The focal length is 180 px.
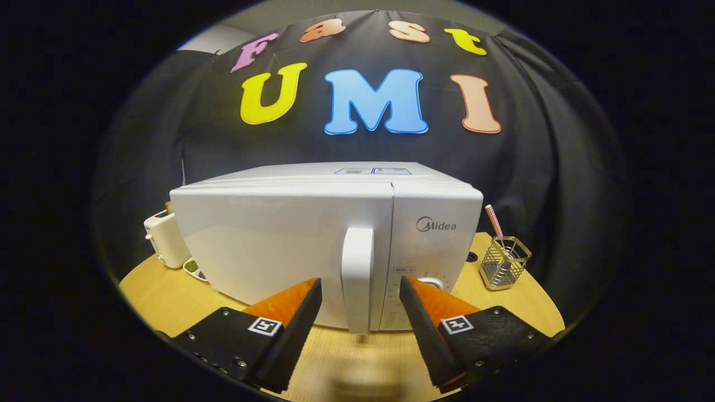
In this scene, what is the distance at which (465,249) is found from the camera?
0.430 feet

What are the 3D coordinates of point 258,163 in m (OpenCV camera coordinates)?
(-0.410, -0.201, 0.621)

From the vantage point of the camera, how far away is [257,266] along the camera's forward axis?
0.517 feet

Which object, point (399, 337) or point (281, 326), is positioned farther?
point (399, 337)

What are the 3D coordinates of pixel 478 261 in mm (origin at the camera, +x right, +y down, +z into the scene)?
(292, 153, 373)

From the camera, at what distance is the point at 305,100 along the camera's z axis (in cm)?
53.4

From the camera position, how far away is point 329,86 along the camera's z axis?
0.51 m

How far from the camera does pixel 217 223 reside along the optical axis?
0.473 feet

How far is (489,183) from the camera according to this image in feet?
1.79

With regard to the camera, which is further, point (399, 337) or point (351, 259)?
point (399, 337)

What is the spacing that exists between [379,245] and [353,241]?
0.03 m

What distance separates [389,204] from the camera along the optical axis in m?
0.12

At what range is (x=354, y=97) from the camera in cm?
51.9

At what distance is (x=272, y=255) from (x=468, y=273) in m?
0.39

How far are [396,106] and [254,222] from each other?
0.59 meters

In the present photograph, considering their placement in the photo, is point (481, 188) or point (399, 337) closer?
point (399, 337)

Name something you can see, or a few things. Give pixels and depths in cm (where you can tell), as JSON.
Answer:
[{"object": "wire holder", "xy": [504, 262]}, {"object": "white microwave", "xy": [279, 240], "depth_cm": 13.9}, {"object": "vertical white handle", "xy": [357, 273], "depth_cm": 11.0}, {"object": "white toaster", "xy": [162, 237]}, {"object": "round wooden table", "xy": [502, 301]}, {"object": "control panel", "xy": [436, 262], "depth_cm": 13.8}]

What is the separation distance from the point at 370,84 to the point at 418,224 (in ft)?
2.06
